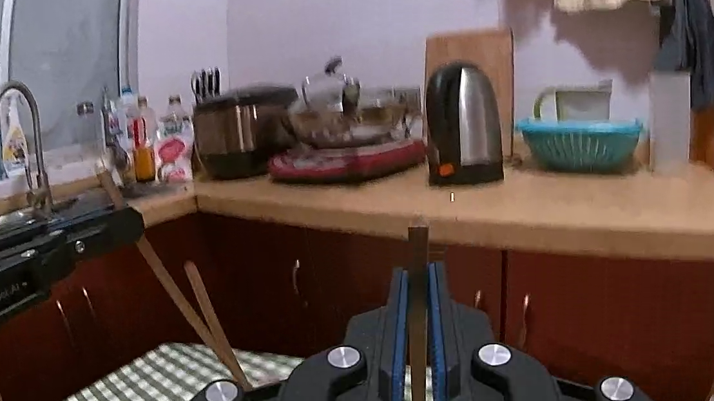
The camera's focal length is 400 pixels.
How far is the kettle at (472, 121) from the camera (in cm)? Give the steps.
Actual span ~ 14.0 cm
Opposite edges: (427, 124), (499, 120)
Span in pixels = sqrt((499 - 427)**2 + (124 - 120)**2) = 72 px
Distance from the camera = focal length * actual span / span in pixels = 400 * 14.0 / 72 = 77.8 cm
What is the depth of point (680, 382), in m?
0.457
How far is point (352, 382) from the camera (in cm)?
7.1
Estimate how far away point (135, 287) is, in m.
0.688
